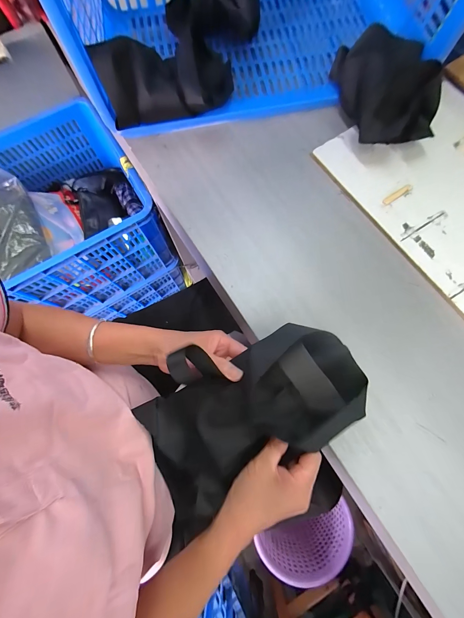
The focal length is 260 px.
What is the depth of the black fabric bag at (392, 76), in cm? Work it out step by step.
Endpoints: (379, 23), (379, 144)
True size ≈ 20.7 cm
Size in the image = 144 - 23 = 121 px
Depth = focal length · true size / size in the image = 260 · 20.7 / 121 = 44.5 cm
